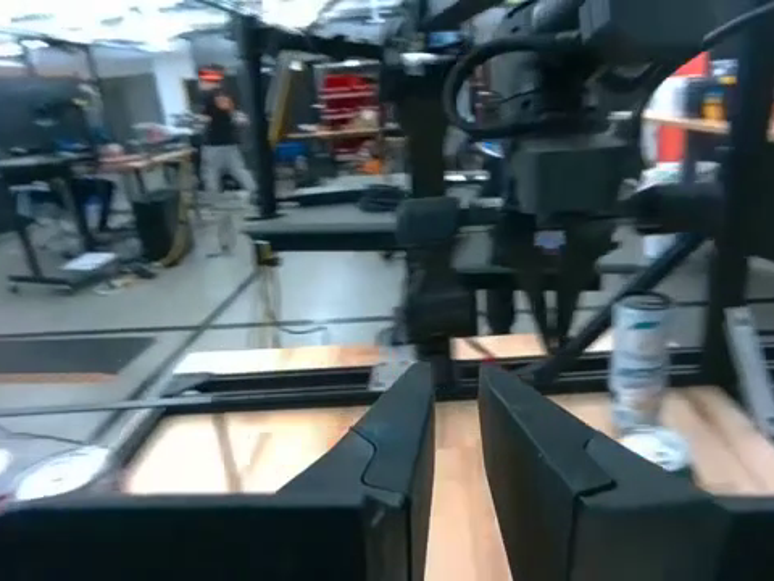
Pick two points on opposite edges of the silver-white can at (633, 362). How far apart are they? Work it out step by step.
True size ≈ 5.9 cm
Edge pixels: (611, 361), (669, 364)
Size in the image = √((669 - 611)² + (364 - 361)²) = 58 px
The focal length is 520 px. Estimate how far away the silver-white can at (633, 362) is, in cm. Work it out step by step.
Distance from the camera = focal length × true size / size in the image = 520 × 5.9 / 58 = 52.9 cm
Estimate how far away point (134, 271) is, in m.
4.010
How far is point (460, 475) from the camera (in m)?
0.551
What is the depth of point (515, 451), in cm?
8.0
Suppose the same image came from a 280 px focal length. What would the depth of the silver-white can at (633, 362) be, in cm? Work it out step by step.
Distance from the camera = focal length × true size / size in the image = 280 × 5.9 / 58 = 28.5 cm
